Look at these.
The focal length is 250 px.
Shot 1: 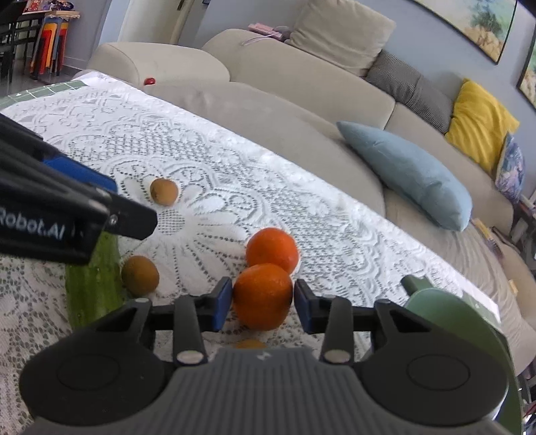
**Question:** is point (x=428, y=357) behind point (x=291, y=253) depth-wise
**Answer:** no

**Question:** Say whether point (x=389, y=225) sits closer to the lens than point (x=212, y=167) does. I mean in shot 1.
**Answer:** no

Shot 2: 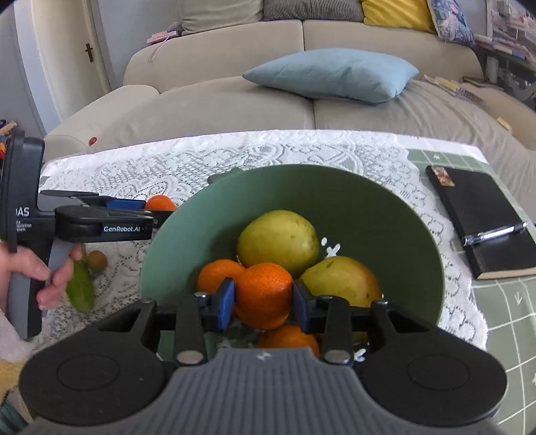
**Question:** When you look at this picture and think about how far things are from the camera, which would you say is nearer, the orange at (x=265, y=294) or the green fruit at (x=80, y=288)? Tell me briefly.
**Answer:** The orange, it seems.

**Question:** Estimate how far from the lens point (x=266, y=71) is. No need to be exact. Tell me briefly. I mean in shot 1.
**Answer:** Close to 102 cm.

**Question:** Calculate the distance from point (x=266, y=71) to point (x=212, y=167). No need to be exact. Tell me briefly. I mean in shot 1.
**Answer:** Roughly 95 cm in a straight line.

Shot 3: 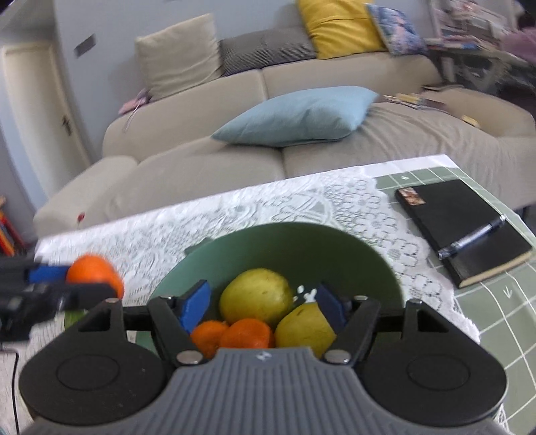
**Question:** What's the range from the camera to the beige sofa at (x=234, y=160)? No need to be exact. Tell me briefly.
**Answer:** 68 cm from the camera.

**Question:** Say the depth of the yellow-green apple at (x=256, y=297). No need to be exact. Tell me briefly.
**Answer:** Around 21 cm.

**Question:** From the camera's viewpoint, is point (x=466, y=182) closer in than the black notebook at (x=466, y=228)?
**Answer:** no

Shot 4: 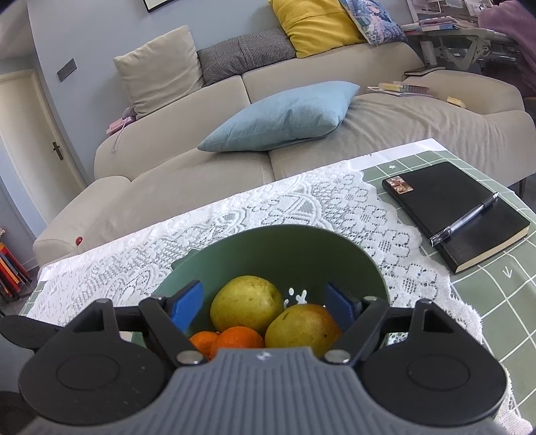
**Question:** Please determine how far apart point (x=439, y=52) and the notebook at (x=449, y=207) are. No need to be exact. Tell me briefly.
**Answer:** Just about 138 cm.

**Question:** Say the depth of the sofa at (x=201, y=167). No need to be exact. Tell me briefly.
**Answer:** Close to 75 cm.

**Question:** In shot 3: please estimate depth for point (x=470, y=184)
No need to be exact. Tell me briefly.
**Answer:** Depth: 34 cm.

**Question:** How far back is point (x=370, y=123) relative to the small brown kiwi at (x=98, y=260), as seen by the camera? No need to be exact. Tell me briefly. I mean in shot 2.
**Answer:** 25 cm, approximately.

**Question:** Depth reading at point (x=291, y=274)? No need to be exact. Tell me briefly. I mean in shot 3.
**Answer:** Depth: 25 cm.

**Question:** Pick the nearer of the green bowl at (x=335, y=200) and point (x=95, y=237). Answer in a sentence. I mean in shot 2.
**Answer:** The closer one is point (x=95, y=237).

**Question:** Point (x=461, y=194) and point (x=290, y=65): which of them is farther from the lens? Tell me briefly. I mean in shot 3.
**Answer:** Probably point (x=290, y=65).

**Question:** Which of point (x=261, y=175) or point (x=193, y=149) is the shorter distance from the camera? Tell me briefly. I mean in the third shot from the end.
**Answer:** Looks like point (x=261, y=175).

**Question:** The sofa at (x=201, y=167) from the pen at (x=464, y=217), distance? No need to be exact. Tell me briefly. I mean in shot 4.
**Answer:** Roughly 70 cm.

